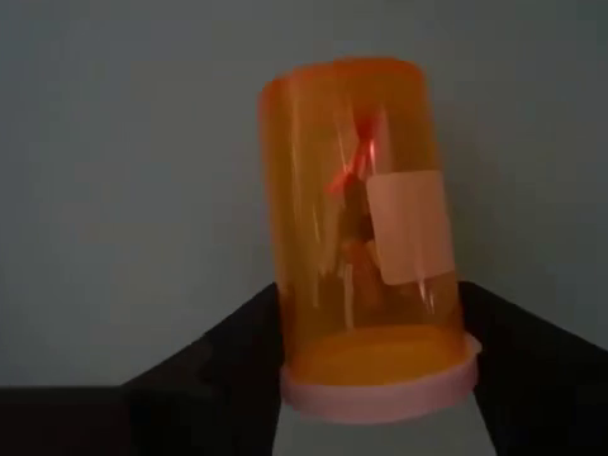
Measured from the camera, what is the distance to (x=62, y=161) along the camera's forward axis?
0.12 meters

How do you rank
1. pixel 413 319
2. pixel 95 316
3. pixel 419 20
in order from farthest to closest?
pixel 95 316 > pixel 419 20 > pixel 413 319

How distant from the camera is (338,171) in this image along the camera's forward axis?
74 mm

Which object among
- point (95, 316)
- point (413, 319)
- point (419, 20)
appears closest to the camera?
point (413, 319)

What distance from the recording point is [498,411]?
7.8cm

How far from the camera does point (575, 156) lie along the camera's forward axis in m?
0.10

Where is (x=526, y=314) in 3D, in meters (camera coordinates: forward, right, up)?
(0.080, 0.045, -0.018)

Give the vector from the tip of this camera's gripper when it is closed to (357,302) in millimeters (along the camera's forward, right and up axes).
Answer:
(-37, -9, 7)

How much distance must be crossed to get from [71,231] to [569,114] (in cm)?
13.5

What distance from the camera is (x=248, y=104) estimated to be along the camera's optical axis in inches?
4.28

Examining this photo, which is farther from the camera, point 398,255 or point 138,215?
point 138,215

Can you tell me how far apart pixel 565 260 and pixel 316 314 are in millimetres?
67

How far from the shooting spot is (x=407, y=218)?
7.2cm

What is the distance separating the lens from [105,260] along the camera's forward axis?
0.12m

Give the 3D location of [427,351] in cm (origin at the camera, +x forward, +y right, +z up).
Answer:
(6.9, 2.1, -2.1)

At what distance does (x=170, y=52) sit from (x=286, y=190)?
0.06 m

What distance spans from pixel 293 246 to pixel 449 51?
64mm

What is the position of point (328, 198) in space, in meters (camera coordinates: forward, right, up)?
(0.074, 0.005, 0.005)

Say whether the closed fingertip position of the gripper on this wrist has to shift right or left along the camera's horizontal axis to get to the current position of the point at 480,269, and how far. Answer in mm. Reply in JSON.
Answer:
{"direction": "right", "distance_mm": 26}

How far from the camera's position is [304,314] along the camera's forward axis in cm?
7.5

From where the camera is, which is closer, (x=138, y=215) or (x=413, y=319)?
(x=413, y=319)

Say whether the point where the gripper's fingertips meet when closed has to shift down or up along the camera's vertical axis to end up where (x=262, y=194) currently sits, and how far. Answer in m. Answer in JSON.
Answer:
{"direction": "up", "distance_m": 0.029}

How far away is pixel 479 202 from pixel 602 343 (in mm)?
47

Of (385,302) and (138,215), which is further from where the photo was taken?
(138,215)

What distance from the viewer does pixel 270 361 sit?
0.266 feet

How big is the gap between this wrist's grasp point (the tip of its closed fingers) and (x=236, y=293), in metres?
0.04

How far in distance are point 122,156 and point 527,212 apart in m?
0.11
